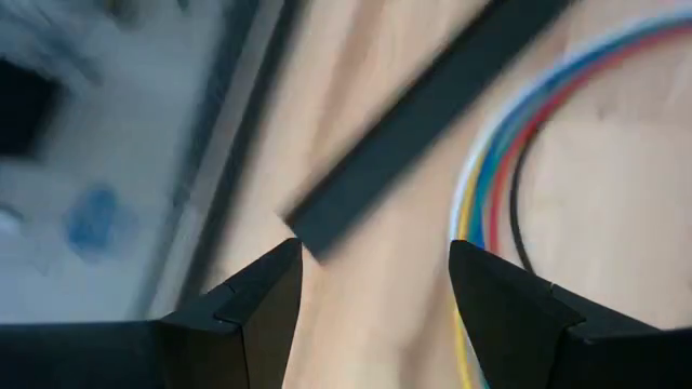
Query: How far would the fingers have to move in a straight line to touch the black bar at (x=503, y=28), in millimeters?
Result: Approx. 241 millimeters.
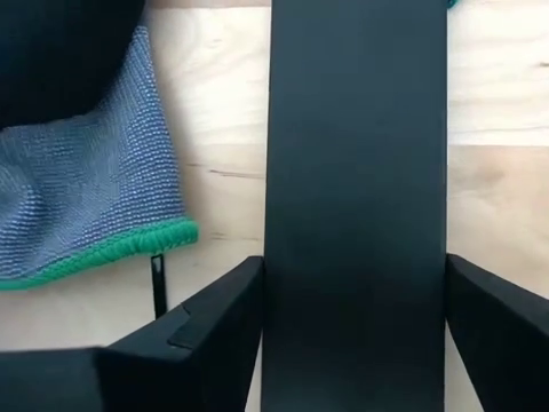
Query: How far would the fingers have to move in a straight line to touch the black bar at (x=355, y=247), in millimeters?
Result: Approx. 12 millimeters.
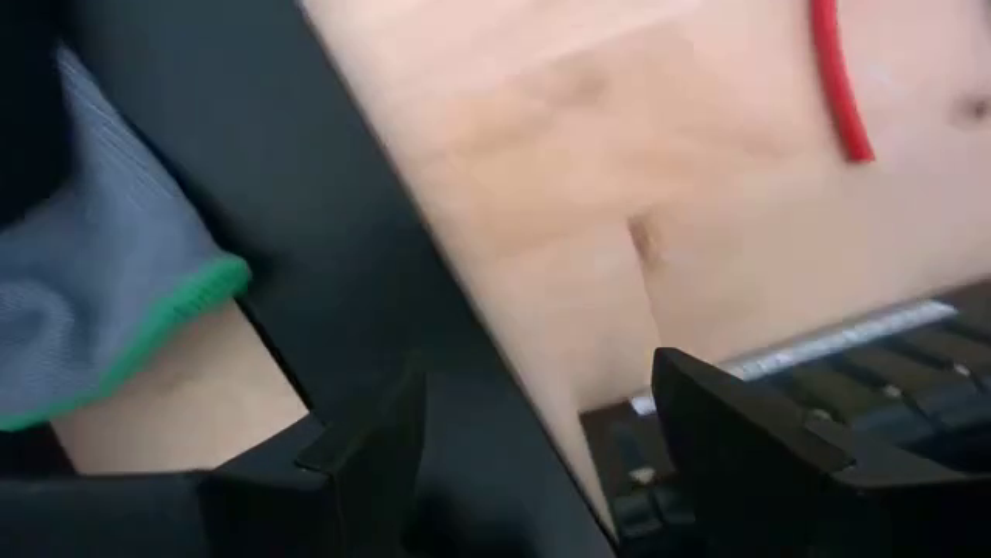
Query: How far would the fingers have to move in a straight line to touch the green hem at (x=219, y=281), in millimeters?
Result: Approx. 81 millimeters.
